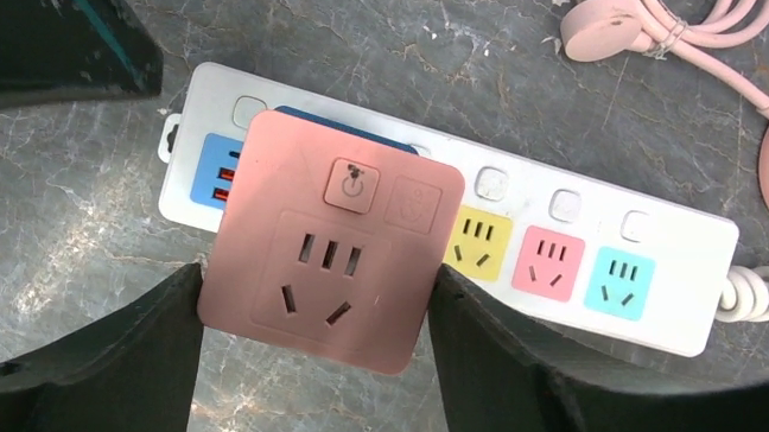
If the blue cube socket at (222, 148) were exchanged with the pink adapter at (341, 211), would the blue cube socket have to travel leftward in the camera's view?
no

Filling the blank in 'the blue cube socket is to the ___ of the pink adapter', which word makes it true, left or right?
left

Which wording, farther from or closer to, turns 'the blue cube socket is ___ the lens than the pink adapter' into an incorrect statement?
closer to

